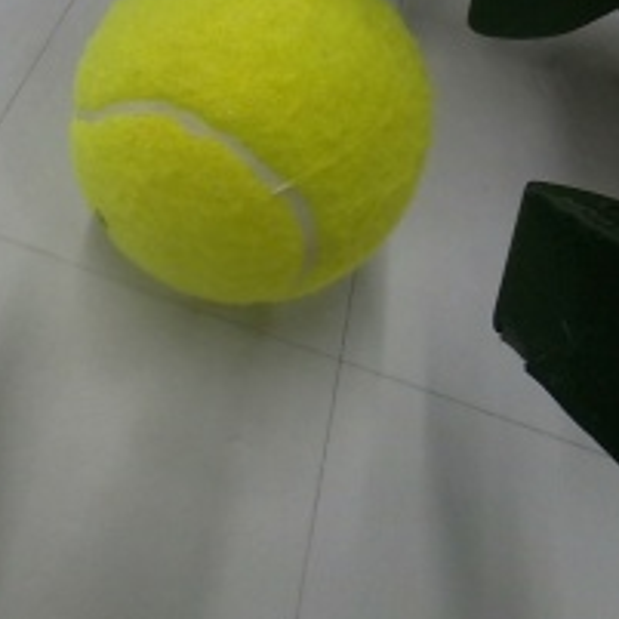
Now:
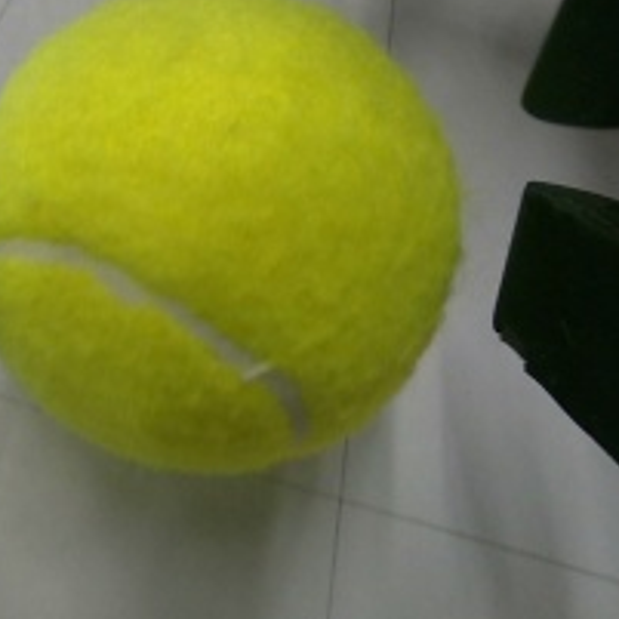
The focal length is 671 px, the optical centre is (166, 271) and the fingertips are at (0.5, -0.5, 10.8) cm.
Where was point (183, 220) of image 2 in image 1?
[237, 79]
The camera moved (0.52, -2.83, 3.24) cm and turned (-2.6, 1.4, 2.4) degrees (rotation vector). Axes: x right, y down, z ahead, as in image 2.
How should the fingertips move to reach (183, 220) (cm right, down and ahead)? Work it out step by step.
In image 1: (237, 79)
Lens distortion: small
With the camera's turn undone = (237, 79) rotated by (2.6, -1.4, -2.4) degrees = (213, 44)
Disparity in y = 44 - 220 = -176 px
Pixels from centre = 44 - 271 = -227 px
Depth = (focal length * move down - pixels from centre * move ahead) / disparity = (671 * (-2.83) - (-227) * 3.24) / (-176) = (-1898.93 - (-735.48)) / (-176) = -1163.45 / (-176) = 6.6 cm
Right of the camera = (x - centre x) * depth / focal length = (183 - 166) * 6.6 / 671 = 0.2 cm
Down from the camera = (y - centre y) * depth / focal length = (220 - 271) * 6.6 / 671 = -0.5 cm
Offset = (right, down, depth) - fingertips = (0.2, -0.5, 6.6) - (0.5, -0.5, 10.8) = (-0.3, 0.0, -4.2) cm
Between the fingers? maybe
